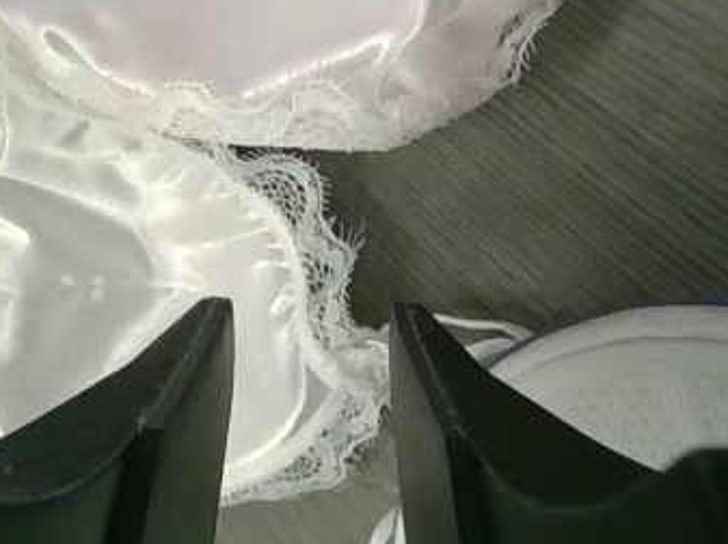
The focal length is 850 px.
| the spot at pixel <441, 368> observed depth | 10.8cm |
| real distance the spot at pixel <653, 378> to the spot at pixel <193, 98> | 10.3cm |
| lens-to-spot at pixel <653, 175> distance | 15.9cm |
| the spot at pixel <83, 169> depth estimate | 22.4cm |
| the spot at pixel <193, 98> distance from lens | 17.1cm |
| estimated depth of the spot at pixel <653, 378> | 14.9cm |
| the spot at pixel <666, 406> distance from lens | 15.1cm |
